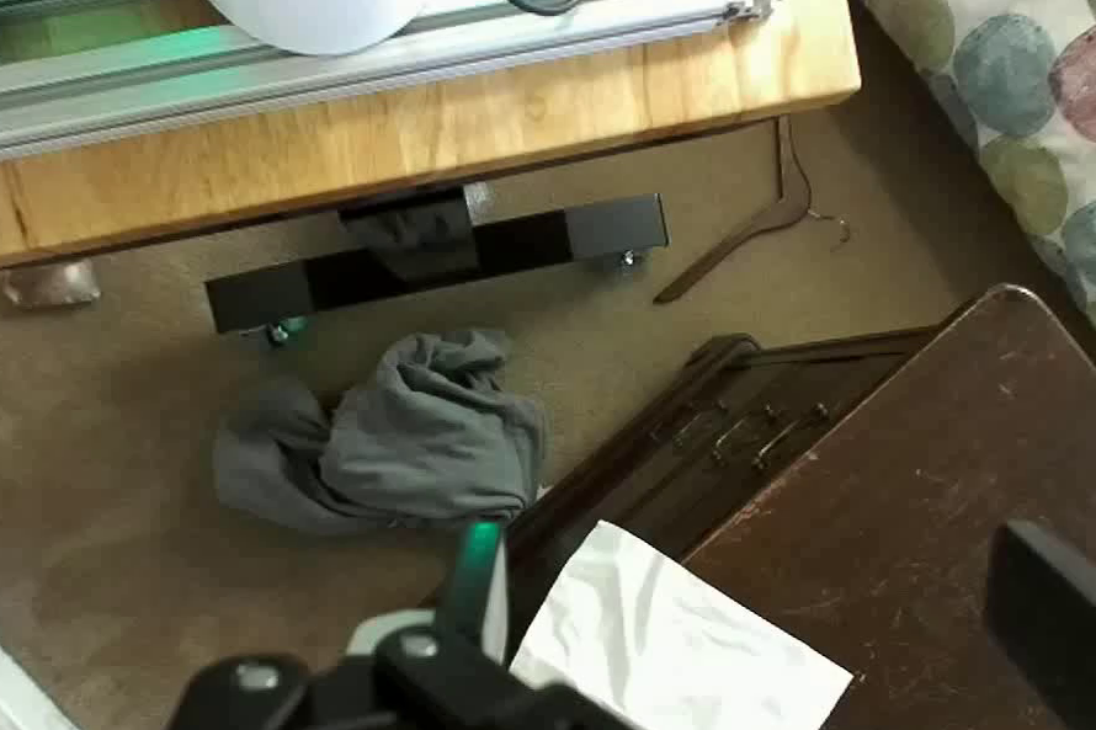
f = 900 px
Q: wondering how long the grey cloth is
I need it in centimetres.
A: 46.2
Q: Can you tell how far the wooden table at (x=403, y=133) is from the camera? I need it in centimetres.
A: 59.1
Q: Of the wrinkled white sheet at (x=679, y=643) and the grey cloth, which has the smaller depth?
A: wrinkled white sheet
